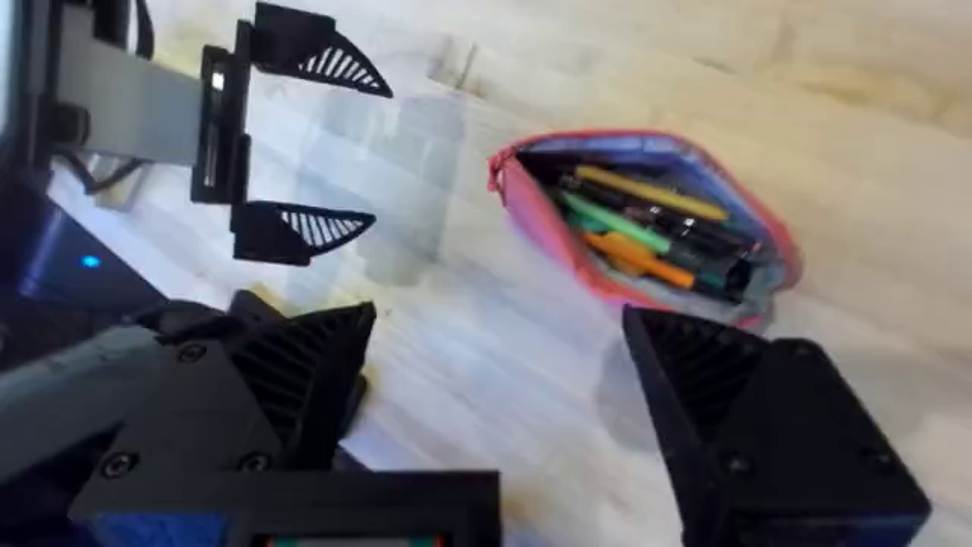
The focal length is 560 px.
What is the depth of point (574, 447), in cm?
44.6
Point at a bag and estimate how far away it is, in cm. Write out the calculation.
Location: (626, 149)
Edge pixels: (546, 135), (761, 316)
Size in pixels = √((761 − 546)² + (316 − 135)²) = 281 px
True size ≈ 18.4 cm
Distance = focal length × true size / size in pixels = 560 × 18.4 / 281 = 36.7 cm
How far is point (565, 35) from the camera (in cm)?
49.0
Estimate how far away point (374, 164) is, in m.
0.56
